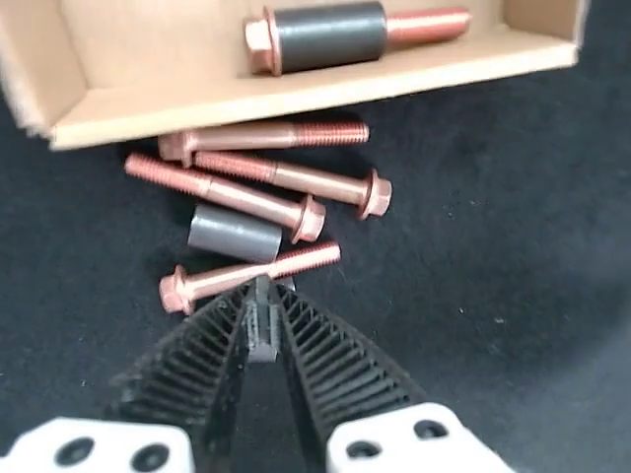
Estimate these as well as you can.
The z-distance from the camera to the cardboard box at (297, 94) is 12.2 centimeters.
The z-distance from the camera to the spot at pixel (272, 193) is 16.9 centimeters.
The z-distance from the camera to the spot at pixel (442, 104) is 15.3 centimeters.
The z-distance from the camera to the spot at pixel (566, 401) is 21.6 centimeters.
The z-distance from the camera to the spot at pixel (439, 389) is 20.8 centimeters.
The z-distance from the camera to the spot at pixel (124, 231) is 16.7 centimeters.
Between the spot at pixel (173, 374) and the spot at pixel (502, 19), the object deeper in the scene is the spot at pixel (502, 19).
